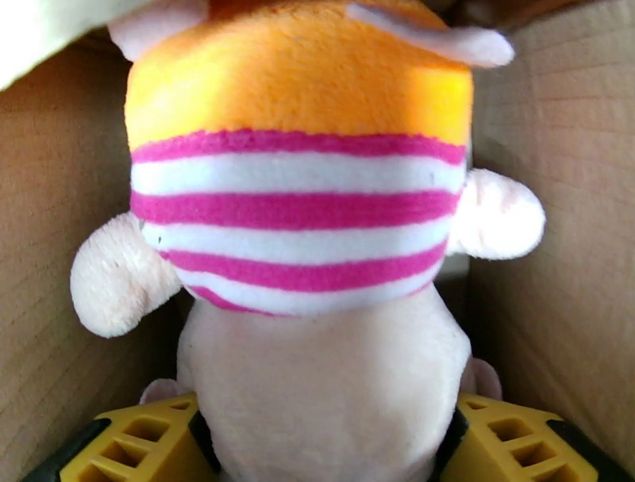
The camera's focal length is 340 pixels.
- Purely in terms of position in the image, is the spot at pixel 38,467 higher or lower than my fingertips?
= Lower
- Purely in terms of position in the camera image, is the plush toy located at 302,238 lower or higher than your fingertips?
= Higher
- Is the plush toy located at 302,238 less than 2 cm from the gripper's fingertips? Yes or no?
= No
